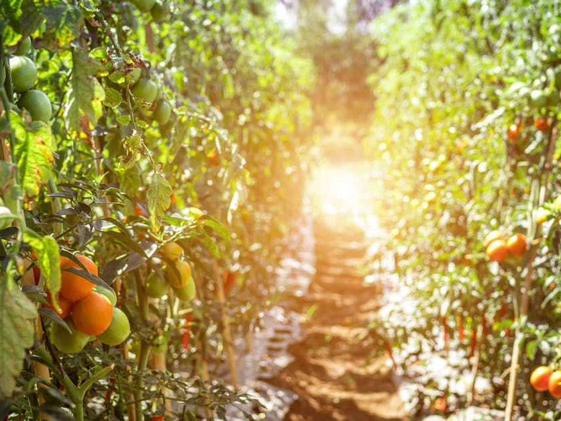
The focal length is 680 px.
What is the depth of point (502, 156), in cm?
193.8
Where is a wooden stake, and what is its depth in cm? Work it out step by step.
Pixel: (225, 325)
Opposite edges: (213, 259), (236, 386)
Apparent span = √((236 − 213)² + (386 − 259)²) = 129 px
Real span ≈ 37.6 cm
Distance = focal length × real span / apparent span = 680 × 37.6 / 129 = 198.2 cm
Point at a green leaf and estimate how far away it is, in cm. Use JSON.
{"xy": [1, 325], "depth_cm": 81.3}
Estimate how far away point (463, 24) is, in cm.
254.6
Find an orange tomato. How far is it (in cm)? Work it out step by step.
Pixel: (74, 280)
Opposite edges: (72, 301), (78, 255)
Apparent span = √((78 − 72)² + (301 − 255)²) = 46 px
Real span ≈ 6.6 cm
Distance = focal length × real span / apparent span = 680 × 6.6 / 46 = 97.6 cm
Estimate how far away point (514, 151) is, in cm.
189.9
